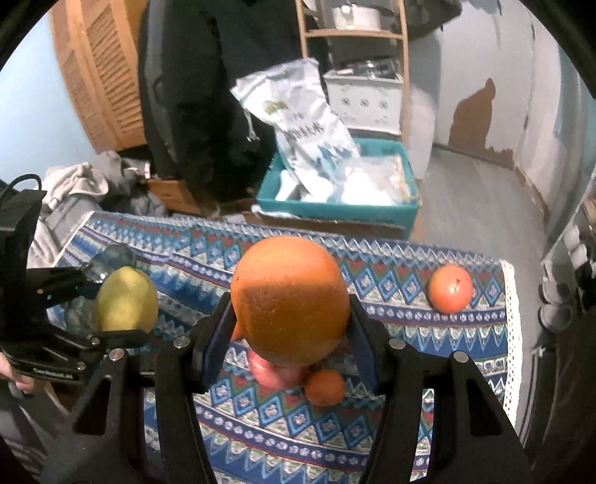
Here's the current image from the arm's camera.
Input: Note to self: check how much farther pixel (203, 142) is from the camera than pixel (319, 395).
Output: 36.5 cm.
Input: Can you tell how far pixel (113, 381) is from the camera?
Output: 4.7 cm.
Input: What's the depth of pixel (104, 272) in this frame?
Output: 43.0 cm.
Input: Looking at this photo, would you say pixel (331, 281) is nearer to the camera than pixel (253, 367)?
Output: Yes.
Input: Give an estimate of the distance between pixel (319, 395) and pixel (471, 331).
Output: 22.7 cm.
